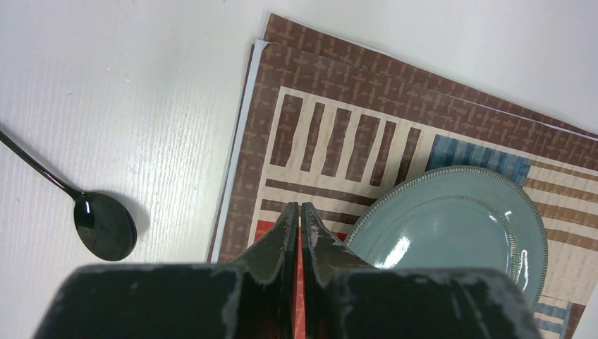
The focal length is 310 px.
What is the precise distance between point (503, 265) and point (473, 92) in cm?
17.0

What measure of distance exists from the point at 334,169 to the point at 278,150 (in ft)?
0.16

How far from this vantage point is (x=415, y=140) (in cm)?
26.0

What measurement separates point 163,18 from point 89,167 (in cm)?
11.7

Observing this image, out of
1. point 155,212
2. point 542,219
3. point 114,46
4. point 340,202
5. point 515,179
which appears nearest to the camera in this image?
point 114,46

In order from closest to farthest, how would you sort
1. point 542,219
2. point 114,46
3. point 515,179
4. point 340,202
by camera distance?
1. point 114,46
2. point 340,202
3. point 515,179
4. point 542,219

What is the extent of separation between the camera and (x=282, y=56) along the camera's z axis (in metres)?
0.22

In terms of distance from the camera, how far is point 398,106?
249mm

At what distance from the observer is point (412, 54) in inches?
9.70

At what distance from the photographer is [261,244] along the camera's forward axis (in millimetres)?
93

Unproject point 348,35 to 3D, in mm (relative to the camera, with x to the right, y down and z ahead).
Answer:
(35, -104, 234)

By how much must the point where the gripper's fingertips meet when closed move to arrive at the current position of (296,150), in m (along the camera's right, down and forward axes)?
(-0.004, -0.034, 0.093)

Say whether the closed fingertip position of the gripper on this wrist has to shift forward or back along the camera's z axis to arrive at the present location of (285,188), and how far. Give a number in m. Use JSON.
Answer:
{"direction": "forward", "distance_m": 0.098}

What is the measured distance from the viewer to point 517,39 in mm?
262

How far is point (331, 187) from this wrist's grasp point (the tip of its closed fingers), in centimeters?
10.8

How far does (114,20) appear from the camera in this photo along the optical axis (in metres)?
0.20

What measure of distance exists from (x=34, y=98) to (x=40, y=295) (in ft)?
0.48

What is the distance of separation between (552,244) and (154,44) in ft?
1.36

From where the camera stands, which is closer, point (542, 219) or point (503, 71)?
point (503, 71)

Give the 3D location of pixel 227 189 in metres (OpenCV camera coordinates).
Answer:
(-0.060, 0.015, 0.239)

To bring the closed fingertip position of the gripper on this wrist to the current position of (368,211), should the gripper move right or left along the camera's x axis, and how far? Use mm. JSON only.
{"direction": "right", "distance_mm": 54}

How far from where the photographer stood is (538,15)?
0.26m

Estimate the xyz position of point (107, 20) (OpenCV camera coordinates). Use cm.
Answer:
(-13.1, -10.0, 20.1)

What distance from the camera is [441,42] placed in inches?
9.80

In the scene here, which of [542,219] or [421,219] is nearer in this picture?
[421,219]

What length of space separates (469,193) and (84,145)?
30.7 centimetres

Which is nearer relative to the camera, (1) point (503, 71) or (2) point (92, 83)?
(2) point (92, 83)
